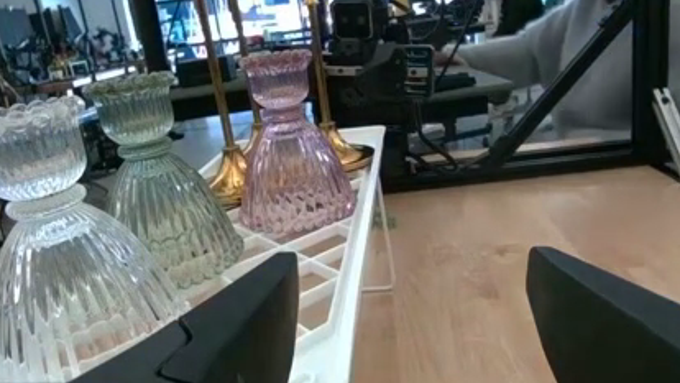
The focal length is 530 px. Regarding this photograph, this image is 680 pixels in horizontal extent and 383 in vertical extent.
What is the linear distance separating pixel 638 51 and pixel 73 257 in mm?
736

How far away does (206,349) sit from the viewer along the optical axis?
6.7 cm

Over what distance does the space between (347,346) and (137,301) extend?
0.07 metres

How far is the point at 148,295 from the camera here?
19.2cm

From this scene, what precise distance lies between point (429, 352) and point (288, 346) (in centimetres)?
33.1

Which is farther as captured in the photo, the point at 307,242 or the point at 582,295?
the point at 307,242

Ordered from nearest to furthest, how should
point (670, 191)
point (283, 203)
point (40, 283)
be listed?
point (40, 283) → point (283, 203) → point (670, 191)

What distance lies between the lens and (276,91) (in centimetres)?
30.1

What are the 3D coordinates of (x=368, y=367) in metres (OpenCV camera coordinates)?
(0.022, 0.131, 0.399)

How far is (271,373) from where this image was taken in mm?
87

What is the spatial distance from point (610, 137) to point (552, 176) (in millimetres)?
142

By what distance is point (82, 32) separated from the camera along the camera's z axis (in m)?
4.99

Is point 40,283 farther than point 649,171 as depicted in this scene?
No

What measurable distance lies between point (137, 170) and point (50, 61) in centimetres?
518.9

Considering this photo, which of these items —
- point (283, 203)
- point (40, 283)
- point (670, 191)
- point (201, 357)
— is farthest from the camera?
point (670, 191)

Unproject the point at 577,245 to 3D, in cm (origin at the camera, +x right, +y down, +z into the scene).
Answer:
(23.9, 5.5, 52.9)

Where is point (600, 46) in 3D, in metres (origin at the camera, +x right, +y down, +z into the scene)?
(0.347, -0.193, 0.689)

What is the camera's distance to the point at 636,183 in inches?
26.17

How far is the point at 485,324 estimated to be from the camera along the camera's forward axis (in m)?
0.43

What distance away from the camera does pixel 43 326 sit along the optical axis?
17.6cm

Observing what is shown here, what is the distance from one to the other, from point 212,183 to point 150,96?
0.403 feet

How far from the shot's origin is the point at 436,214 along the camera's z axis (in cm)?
66.3

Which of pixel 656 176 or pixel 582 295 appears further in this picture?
pixel 656 176
